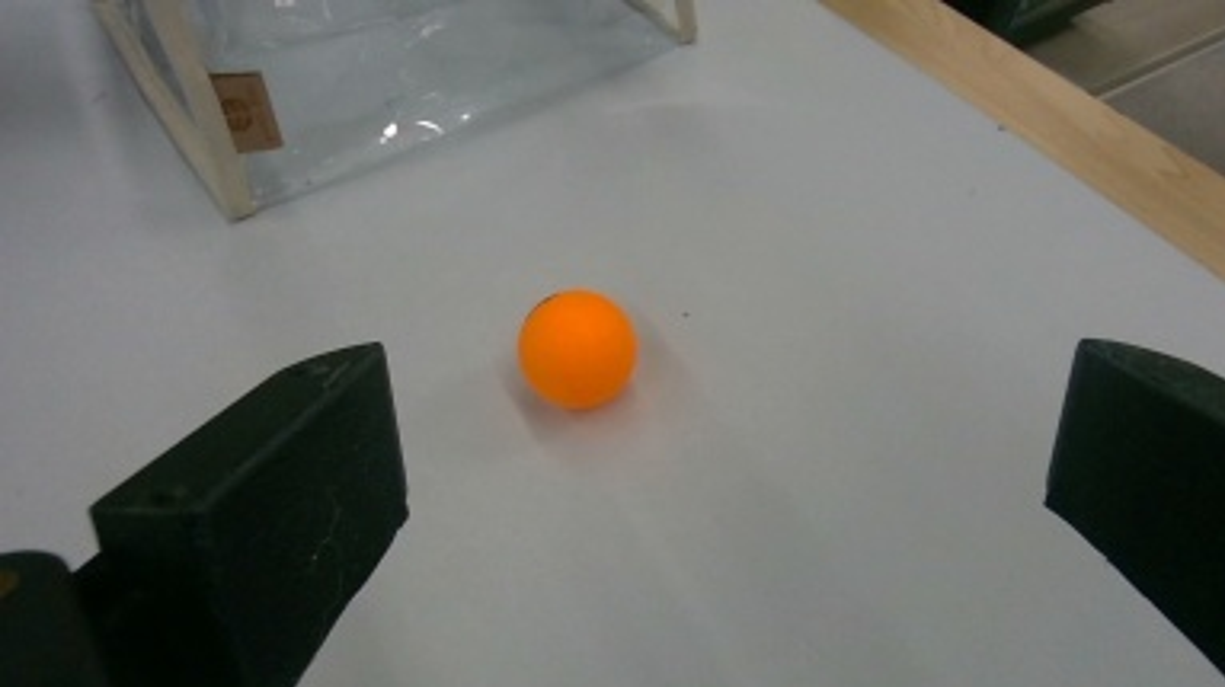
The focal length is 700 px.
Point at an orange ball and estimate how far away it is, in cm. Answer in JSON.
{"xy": [577, 337], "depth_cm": 22.0}
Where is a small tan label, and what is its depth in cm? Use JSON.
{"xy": [241, 94], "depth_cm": 26.5}
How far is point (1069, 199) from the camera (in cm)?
31.4
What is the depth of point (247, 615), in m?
0.062
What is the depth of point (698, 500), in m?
0.226
